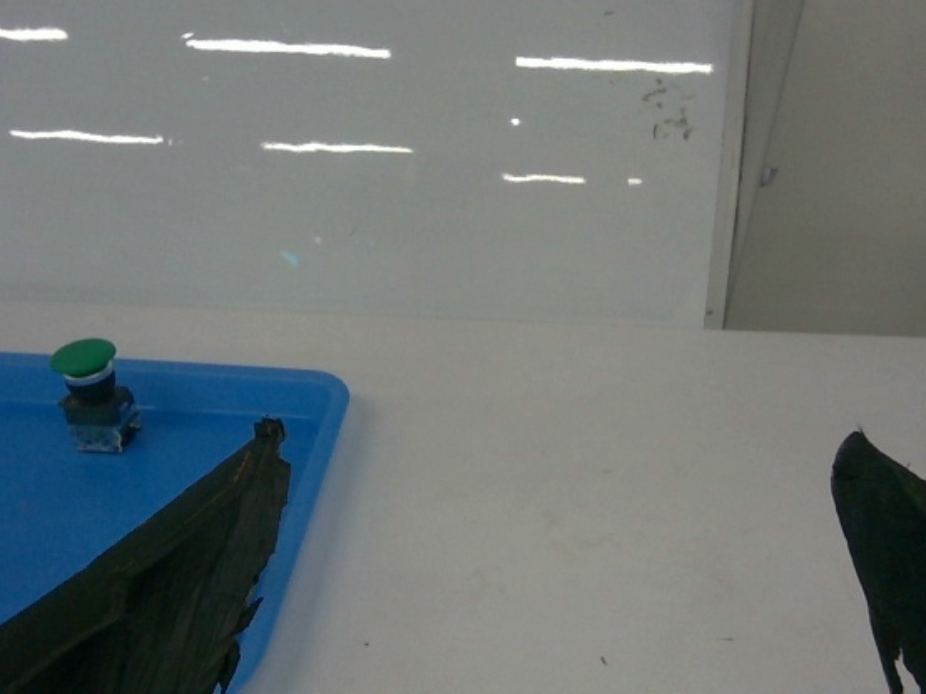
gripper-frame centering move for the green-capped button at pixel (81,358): 11.3 in to the left and 6.9 in down
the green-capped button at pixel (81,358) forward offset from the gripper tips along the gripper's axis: 11.1 in
